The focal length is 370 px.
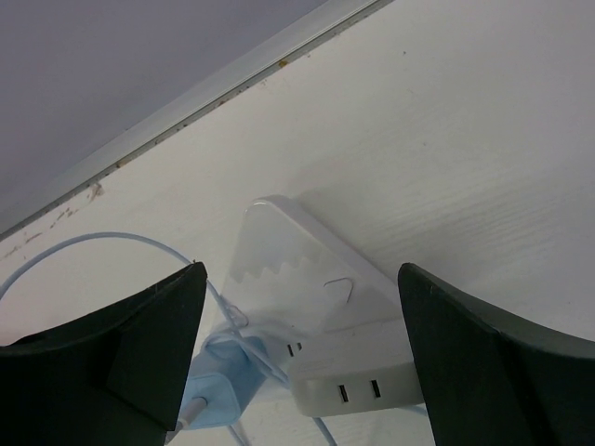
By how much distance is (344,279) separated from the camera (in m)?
0.188

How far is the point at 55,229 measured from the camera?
0.320m

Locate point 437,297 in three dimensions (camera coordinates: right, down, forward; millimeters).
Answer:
(39, 20, 107)

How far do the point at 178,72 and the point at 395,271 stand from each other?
0.206m

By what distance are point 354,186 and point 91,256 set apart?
0.227 m

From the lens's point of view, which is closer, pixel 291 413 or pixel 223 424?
pixel 223 424

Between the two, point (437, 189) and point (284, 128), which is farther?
point (284, 128)

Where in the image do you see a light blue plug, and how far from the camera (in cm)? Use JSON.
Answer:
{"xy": [216, 388], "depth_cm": 17.1}

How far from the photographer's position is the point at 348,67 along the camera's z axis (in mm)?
239

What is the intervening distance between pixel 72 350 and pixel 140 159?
0.256 metres

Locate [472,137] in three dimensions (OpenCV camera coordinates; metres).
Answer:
(0.098, -0.053, 0.211)

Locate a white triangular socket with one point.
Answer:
(325, 307)

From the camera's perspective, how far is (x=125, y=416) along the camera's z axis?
84 mm

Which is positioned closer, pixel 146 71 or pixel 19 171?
pixel 146 71

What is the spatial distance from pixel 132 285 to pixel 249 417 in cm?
13.5

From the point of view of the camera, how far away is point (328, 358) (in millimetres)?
156

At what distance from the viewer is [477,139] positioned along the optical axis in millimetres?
211

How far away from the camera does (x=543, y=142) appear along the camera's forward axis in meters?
0.199

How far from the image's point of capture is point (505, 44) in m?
0.209
